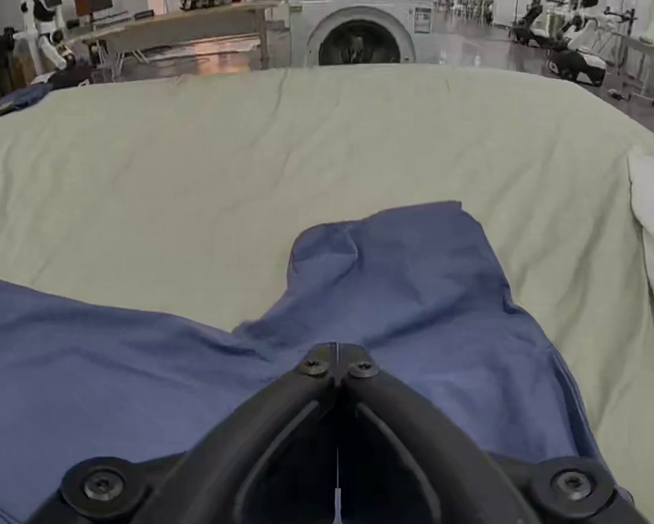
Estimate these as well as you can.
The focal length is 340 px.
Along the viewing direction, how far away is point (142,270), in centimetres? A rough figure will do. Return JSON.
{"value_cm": 29}
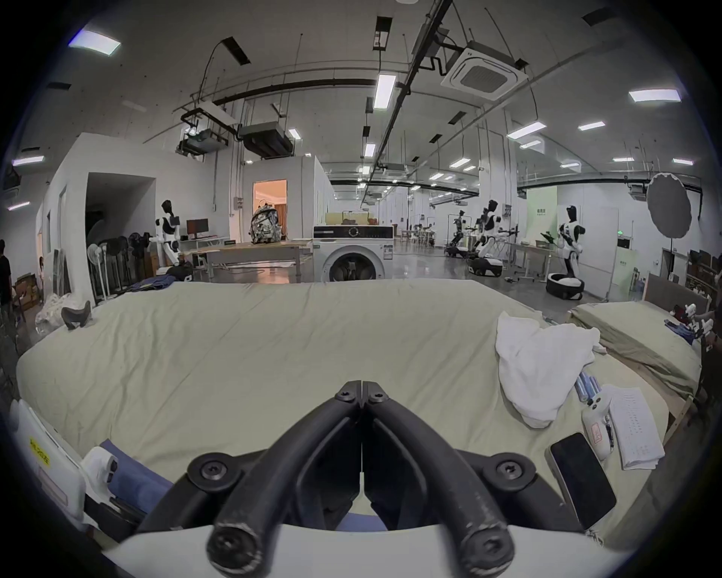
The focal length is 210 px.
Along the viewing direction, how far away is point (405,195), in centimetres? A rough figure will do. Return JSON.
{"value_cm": 707}
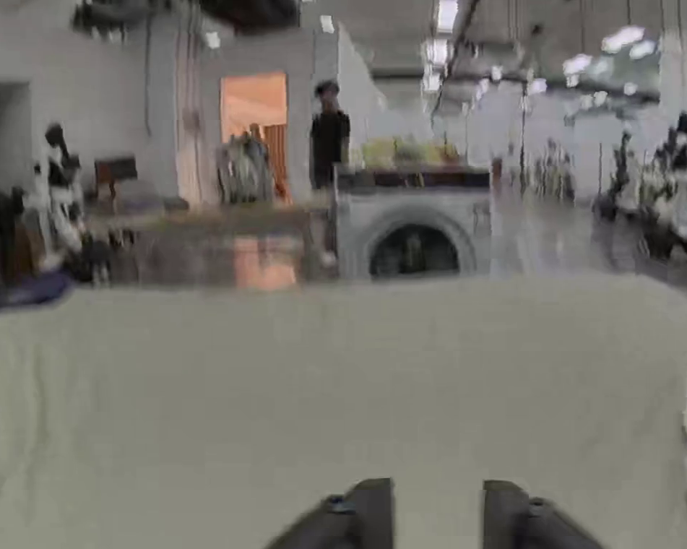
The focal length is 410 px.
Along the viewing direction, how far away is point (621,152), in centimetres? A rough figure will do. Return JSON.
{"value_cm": 538}
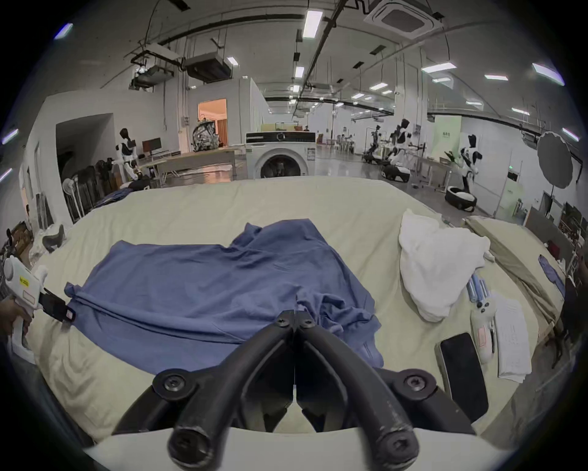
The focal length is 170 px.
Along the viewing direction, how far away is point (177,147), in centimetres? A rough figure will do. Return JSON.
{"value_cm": 451}
